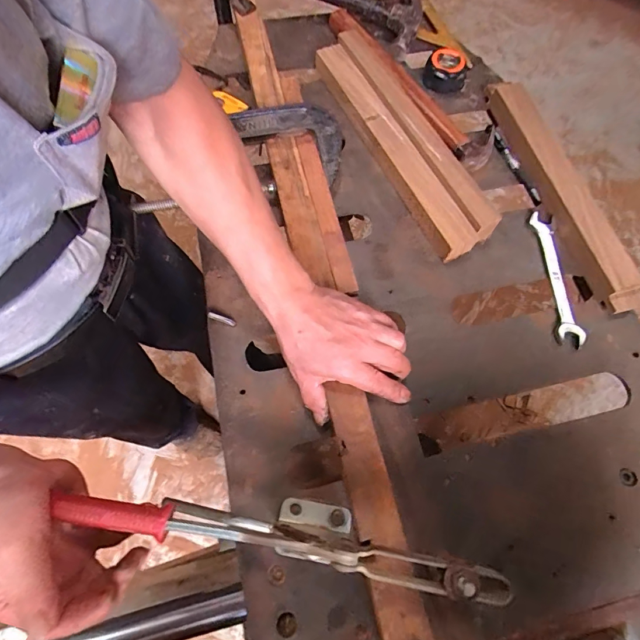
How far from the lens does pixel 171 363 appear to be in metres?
1.25

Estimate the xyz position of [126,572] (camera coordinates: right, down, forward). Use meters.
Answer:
(-0.136, 0.177, 0.268)

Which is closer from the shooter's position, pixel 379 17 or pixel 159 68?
pixel 159 68

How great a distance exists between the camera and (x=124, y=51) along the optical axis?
0.844ft

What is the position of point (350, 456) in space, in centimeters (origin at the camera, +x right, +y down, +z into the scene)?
(2.9, 13.1, 36.2)

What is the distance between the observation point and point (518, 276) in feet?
1.57

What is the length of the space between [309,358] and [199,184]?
181mm

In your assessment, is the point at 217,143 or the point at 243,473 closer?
the point at 217,143

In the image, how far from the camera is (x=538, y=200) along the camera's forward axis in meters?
0.51

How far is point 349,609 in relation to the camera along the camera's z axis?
35.1 centimetres

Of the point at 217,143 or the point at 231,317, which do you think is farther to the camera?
the point at 231,317

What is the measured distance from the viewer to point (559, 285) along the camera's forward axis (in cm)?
47.0

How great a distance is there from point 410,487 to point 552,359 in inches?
8.90

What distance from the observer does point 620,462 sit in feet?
1.31

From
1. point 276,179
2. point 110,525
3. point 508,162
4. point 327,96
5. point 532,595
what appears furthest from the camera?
point 327,96

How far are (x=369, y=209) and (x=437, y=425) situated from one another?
0.937 feet

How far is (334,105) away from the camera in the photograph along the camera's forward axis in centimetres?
59.5

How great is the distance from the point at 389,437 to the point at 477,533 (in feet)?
0.42

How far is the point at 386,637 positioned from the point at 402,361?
0.760 feet

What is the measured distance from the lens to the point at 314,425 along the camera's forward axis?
41.0 cm

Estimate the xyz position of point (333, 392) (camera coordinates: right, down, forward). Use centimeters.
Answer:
(1.3, 7.3, 37.9)

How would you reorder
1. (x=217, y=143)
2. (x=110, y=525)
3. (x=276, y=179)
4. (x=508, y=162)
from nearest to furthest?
1. (x=110, y=525)
2. (x=217, y=143)
3. (x=276, y=179)
4. (x=508, y=162)

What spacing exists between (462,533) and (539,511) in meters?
0.09
